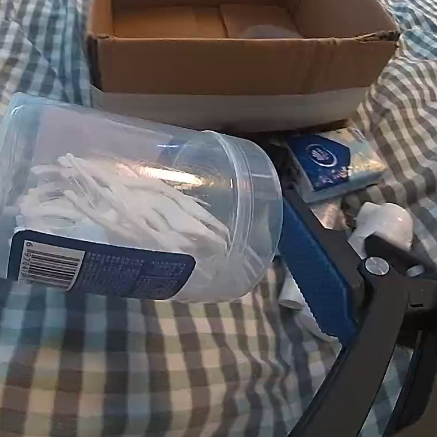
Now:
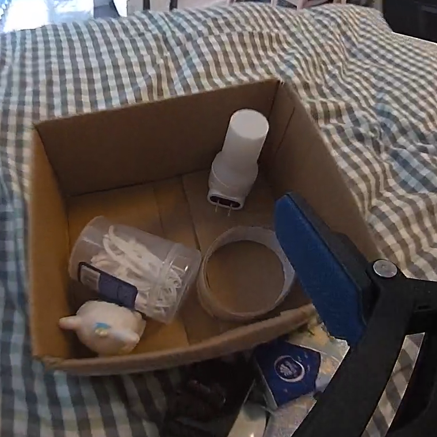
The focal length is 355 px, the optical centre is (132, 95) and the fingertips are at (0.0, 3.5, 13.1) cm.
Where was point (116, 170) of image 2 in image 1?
out of view
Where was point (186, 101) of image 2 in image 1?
out of view
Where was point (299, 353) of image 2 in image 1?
[329, 144]
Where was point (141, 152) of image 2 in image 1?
out of view
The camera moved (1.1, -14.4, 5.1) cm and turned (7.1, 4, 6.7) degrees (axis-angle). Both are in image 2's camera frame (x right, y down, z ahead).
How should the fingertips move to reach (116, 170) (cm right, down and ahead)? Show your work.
Same point in image 1: out of view, so can't triangulate
Estimated depth ≈ 32.7 cm
Right of the camera ≈ -1.6 cm
Down from the camera ≈ 7.0 cm
Offset = (right, down, depth) - fingertips = (-1.6, 7.0, 32.7) - (0.0, 3.5, 13.1) = (-1.6, 3.5, 19.6) cm
Between the fingers? no
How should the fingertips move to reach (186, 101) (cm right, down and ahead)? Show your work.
Same point in image 1: out of view, so can't triangulate
Estimated depth ≈ 28.7 cm
Right of the camera = (x - centre x) × depth / focal length = (186 - 132) × 28.7 / 355 = 4.4 cm
Down from the camera = (y - centre y) × depth / focal length = (101 - 95) × 28.7 / 355 = 0.5 cm
Offset = (right, down, depth) - fingertips = (4.4, 0.5, 28.7) - (0.0, 3.5, 13.1) = (4.4, -3.0, 15.6) cm
Between the fingers? no
